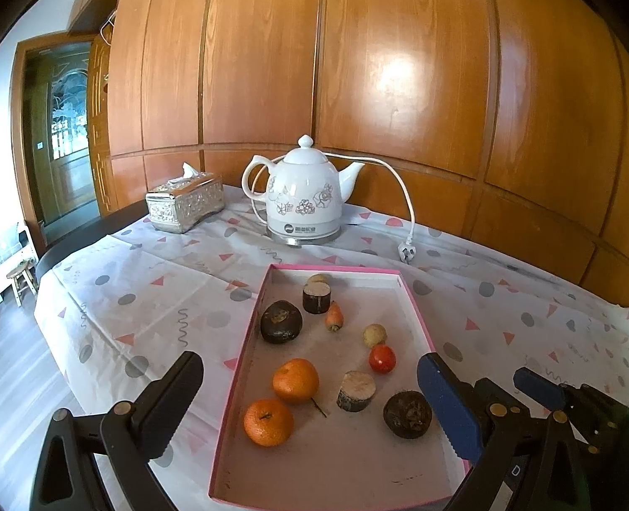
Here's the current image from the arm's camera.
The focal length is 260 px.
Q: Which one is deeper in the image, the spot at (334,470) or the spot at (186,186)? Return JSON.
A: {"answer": "spot at (186,186)"}
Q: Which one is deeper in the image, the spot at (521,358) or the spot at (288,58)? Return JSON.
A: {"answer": "spot at (288,58)"}
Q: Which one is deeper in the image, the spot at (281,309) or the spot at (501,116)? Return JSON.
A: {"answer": "spot at (501,116)"}
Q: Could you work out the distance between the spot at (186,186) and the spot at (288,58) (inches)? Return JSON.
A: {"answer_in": 15.3}
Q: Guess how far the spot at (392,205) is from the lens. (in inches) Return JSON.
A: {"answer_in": 21.6}
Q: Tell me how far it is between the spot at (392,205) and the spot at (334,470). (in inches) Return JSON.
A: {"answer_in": 20.3}
